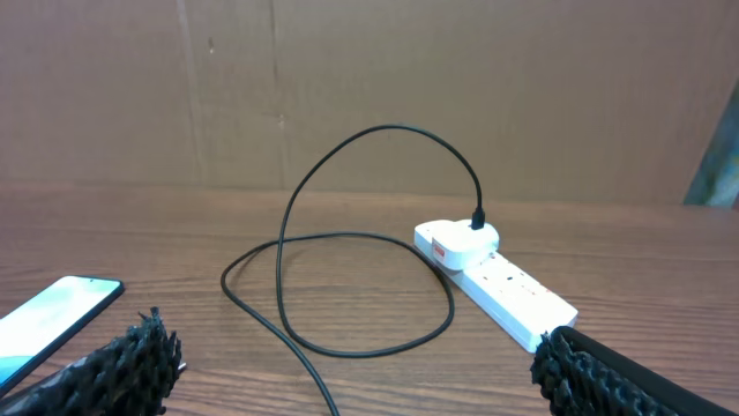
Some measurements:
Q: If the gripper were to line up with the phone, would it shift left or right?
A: left
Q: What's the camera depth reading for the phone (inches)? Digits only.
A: 13.6
